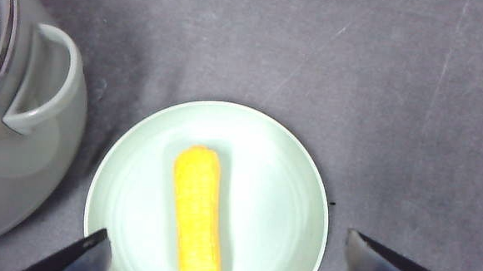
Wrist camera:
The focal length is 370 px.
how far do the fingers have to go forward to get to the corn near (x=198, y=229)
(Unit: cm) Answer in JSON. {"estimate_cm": 13.8}
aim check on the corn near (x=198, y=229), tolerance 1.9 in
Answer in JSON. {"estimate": false}
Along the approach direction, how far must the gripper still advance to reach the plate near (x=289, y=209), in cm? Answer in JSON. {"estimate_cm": 17.6}
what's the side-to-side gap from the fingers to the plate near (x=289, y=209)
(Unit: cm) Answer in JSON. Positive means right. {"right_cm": 5.3}
